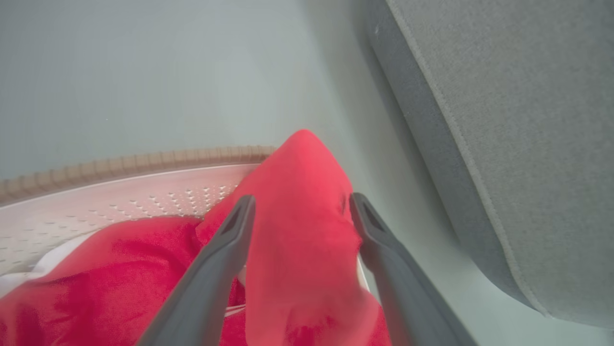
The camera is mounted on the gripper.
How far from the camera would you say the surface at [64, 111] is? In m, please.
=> 0.259
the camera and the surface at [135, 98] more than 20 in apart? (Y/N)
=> N
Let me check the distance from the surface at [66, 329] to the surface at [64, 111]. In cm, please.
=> 23.9
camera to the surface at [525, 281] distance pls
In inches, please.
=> 10.0
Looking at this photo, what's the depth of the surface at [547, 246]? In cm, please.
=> 22.4
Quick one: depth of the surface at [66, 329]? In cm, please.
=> 17.5
